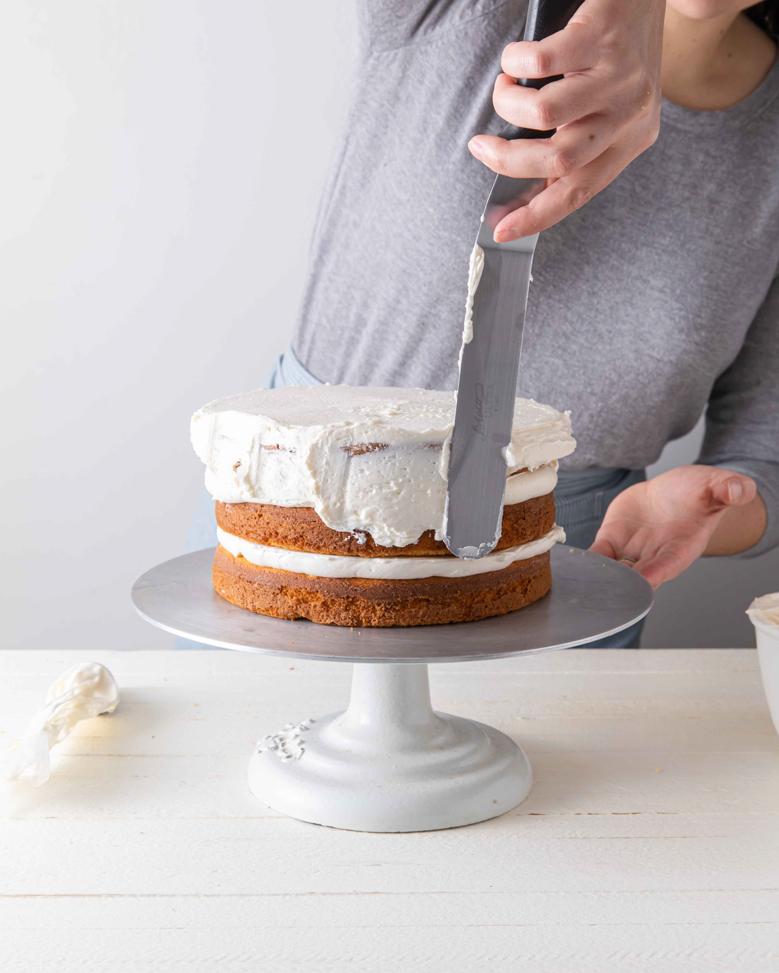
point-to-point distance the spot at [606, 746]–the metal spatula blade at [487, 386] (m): 0.285
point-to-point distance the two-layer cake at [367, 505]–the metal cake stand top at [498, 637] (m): 0.105
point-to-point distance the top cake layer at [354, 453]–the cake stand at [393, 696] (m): 0.164
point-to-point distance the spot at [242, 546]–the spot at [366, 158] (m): 0.444
